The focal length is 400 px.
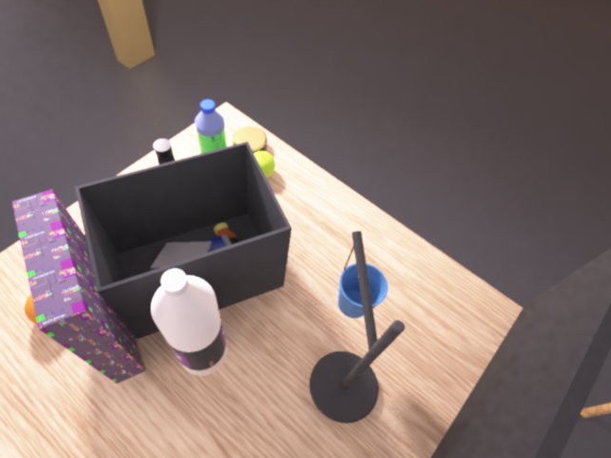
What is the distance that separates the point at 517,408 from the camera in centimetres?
53.2

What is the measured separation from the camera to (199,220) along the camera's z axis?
849 mm

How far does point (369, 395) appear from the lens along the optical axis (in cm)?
71.1

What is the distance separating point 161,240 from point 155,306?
0.358 metres

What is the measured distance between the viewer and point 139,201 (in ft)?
2.374

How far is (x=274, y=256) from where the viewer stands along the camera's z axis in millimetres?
693

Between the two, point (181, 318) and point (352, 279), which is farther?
point (352, 279)

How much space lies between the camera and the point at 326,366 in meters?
0.729

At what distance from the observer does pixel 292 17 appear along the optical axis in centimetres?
258.9

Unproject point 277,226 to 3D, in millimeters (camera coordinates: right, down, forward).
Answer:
(-51, -4, 699)

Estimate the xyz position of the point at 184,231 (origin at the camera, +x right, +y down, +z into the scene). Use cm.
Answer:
(-26.3, 0.6, 85.9)

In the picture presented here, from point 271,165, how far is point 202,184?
218mm

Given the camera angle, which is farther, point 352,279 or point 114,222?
point 114,222

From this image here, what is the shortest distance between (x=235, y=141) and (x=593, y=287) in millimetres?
757

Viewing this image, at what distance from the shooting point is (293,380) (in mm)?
723

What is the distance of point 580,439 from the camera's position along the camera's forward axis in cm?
139.6

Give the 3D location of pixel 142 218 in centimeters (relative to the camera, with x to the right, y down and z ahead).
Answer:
(-31.8, -2.0, 76.4)

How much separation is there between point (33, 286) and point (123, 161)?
152.0 centimetres

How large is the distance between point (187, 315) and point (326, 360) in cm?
32.8

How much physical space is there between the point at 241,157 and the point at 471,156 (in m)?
1.647
